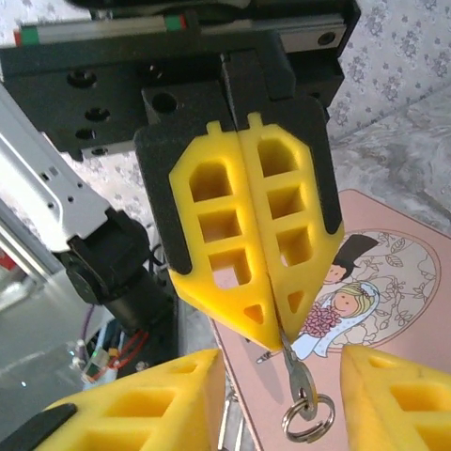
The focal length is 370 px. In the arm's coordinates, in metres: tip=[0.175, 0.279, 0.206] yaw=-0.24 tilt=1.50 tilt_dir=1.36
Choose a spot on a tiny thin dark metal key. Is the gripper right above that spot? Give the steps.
Tiny thin dark metal key: pixel (292, 366)
Where the gripper would land: (289, 375)
Gap right in the picture ≈ 0.001 m
Gap up in the picture ≈ 0.001 m
Picture right, in the arm's axes = (cos(yaw), sin(yaw)) = (cos(-0.24), sin(-0.24)) = (0.971, -0.238)
Picture up, in the arm's axes = (-sin(yaw), cos(yaw)) = (0.238, 0.971)
Move = gap right × picture right + gap up × picture up = 0.001 × (0.971, -0.238) + 0.001 × (0.238, 0.971) = (0.001, 0.001) m
Goal = tip + move = (0.175, 0.279) + (0.001, 0.001) = (0.176, 0.280) m
Length of the move = √(0.001² + 0.001²) = 0.001 m
Lined up (within 0.02 m)? 0.001 < 0.02, so yes
